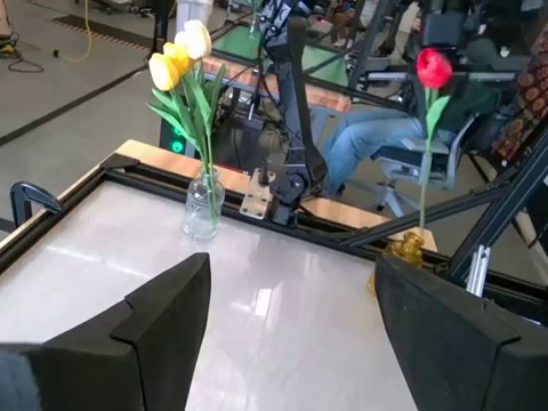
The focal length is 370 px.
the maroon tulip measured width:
0.05 metres
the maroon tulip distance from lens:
0.44 metres
